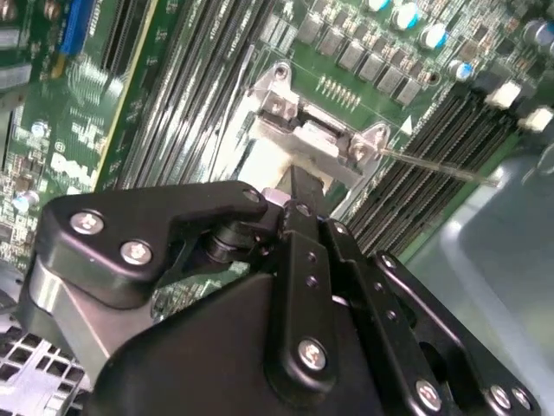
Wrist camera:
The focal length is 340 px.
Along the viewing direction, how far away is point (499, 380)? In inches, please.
3.5 inches
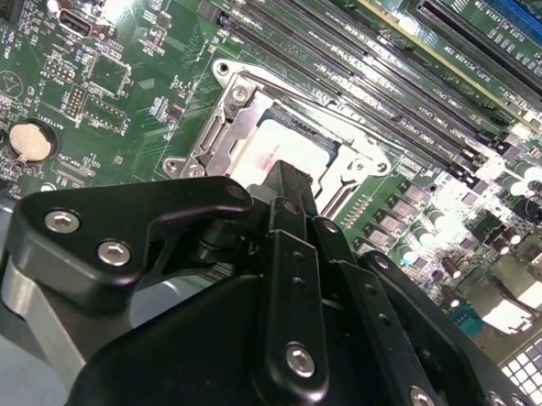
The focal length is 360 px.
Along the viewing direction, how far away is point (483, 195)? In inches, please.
8.0 inches
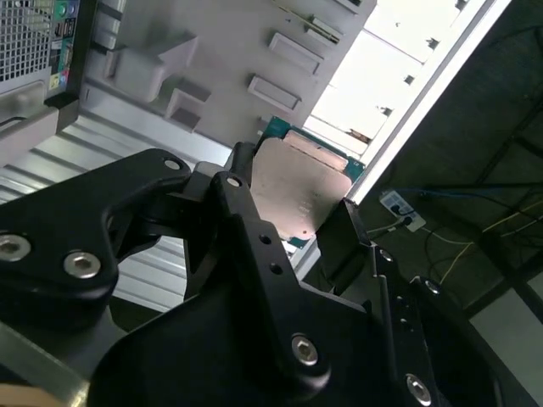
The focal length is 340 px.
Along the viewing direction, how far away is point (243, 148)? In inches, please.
5.6 inches
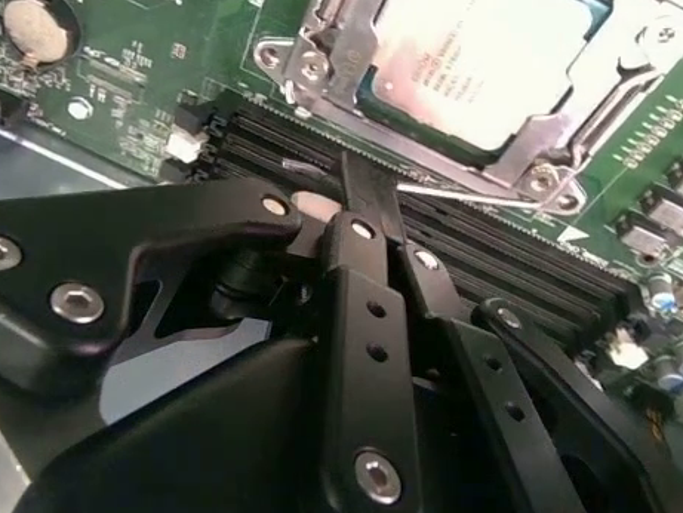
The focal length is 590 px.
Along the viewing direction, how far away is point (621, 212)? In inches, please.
6.8 inches
